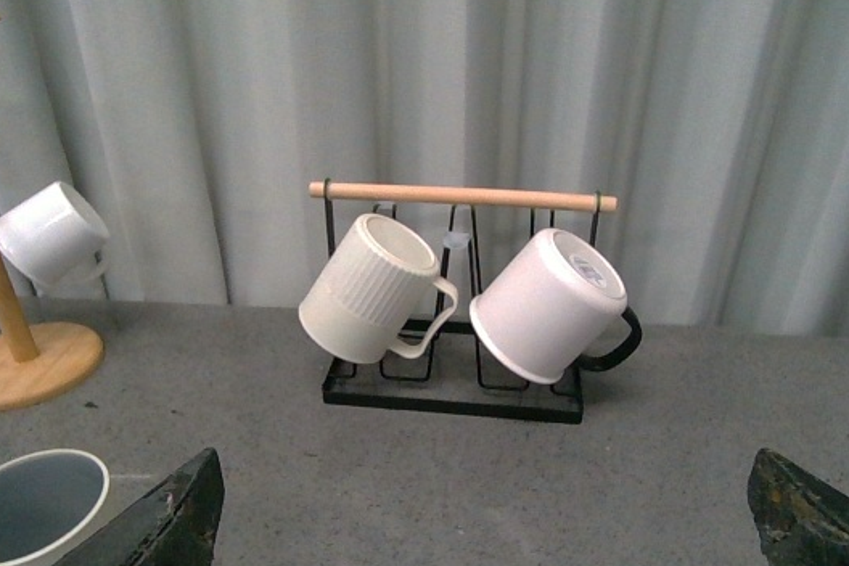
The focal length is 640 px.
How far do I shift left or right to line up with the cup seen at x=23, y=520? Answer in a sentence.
Centering the tool tip on the cup seen at x=23, y=520 calls for a sideways translation of 23.9 cm left.

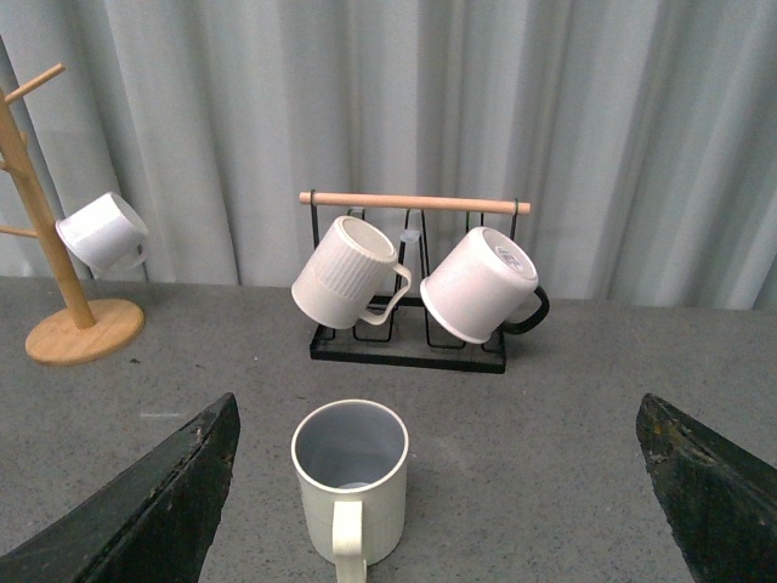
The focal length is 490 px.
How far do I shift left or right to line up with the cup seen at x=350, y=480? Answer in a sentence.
Centering the tool tip on the cup seen at x=350, y=480 calls for a sideways translation of 4.2 cm left.

